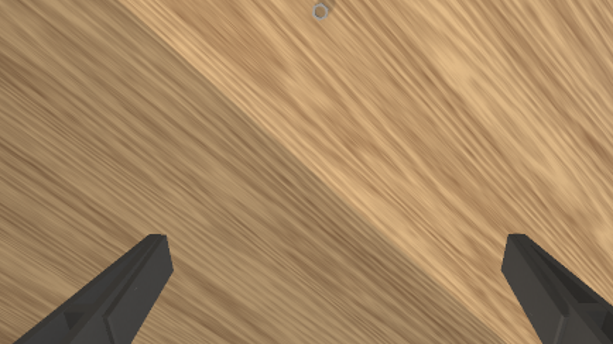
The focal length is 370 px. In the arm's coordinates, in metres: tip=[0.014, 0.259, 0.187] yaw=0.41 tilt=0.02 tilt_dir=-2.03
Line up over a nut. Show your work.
Nut: at (325, 11)
Spot straight below the gripper: (343, 85)
Gap right in the image ≈ -0.011 m
Gap up in the image ≈ 0.050 m
Image right, in the arm's axes = (cos(yaw), sin(yaw)) = (cos(0.41), sin(0.41)) = (0.917, 0.399)
Image up, in the arm's axes = (-sin(yaw), cos(yaw)) = (-0.399, 0.917)
Move = gap right × image right + gap up × image up = -0.011 × (0.917, 0.399) + 0.050 × (-0.399, 0.917) = (-0.030, 0.041) m
Target = tip + move = (0.014, 0.259) + (-0.030, 0.041) = (-0.016, 0.300) m
Length of the move = √((-0.030)² + 0.041²) = 0.051 m
Already lined up (within 0.02 m)? 0.051 ≥ 0.02, so no
